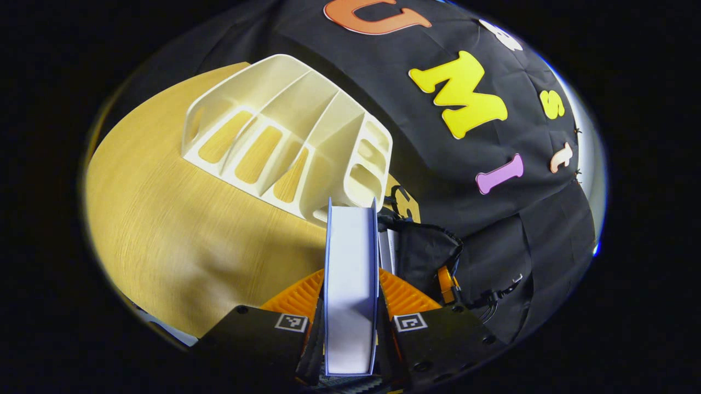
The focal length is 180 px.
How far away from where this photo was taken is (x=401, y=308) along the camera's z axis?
79 mm

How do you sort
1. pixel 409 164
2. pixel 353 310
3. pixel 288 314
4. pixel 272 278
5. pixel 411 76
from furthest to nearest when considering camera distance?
pixel 409 164, pixel 411 76, pixel 272 278, pixel 353 310, pixel 288 314

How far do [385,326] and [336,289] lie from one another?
46mm

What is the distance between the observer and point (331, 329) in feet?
0.281

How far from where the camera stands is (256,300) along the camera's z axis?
0.194 meters

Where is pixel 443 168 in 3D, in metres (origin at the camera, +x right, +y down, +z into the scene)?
(0.397, -0.148, 0.651)

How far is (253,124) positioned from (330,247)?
34.9 centimetres

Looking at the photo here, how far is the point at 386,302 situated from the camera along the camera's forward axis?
8.8 cm

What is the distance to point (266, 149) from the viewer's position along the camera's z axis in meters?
0.316

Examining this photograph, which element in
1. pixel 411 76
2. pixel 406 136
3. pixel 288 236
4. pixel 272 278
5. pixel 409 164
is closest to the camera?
pixel 272 278

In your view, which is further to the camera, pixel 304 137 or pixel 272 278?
pixel 304 137

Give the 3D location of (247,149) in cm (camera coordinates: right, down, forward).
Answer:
(-19.7, -11.1, 28.0)

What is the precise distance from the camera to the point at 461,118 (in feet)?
1.529

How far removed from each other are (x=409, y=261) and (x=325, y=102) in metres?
0.503

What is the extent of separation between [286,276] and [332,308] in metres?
0.197

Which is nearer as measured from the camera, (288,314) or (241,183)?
(288,314)

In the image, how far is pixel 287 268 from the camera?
261 mm

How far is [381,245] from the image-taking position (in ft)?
1.455

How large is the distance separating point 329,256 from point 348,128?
331 millimetres

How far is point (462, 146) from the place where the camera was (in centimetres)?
54.9

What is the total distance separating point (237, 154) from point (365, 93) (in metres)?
0.426

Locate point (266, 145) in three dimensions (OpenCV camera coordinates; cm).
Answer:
(-17.5, -12.8, 31.8)

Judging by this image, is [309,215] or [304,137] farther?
[304,137]
